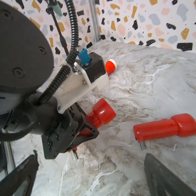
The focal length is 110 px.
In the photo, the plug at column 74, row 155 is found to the left of the gripper.
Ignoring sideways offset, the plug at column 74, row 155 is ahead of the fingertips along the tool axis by 8.8 cm.
